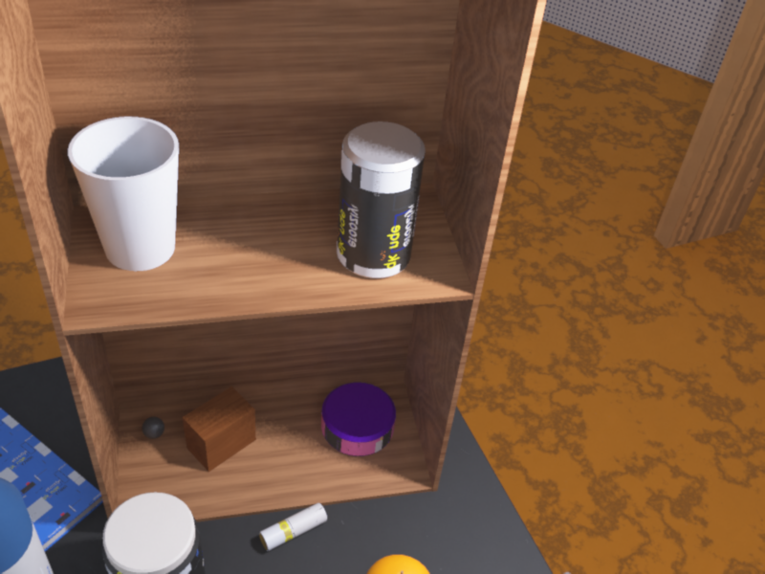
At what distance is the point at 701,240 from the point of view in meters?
2.430

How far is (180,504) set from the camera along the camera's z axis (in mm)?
816

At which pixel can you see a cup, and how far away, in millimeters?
(129, 202), 671 millimeters

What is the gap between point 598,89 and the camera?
9.720 feet

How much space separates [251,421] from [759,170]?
183.1cm

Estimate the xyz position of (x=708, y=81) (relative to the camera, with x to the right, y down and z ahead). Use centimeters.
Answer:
(115.0, -72.4, 305.6)

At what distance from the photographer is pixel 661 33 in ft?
10.040

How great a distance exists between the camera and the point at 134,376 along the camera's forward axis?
969mm

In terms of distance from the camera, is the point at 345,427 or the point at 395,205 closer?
the point at 395,205

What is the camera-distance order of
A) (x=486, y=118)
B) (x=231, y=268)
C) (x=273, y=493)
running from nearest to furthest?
(x=486, y=118) → (x=231, y=268) → (x=273, y=493)

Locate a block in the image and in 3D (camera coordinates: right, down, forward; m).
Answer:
(220, 429), at (-0.173, 0.152, 0.926)

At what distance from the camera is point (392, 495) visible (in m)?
0.955

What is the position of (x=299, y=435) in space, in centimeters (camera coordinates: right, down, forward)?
(-9.5, 17.1, 99.8)

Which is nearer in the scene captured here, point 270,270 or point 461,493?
point 270,270

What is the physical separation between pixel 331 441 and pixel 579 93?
2.245 meters

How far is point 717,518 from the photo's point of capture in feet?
5.882

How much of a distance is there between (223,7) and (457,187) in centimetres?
24.9

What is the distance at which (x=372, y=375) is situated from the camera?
1.050 metres

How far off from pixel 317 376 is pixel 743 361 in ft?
4.753
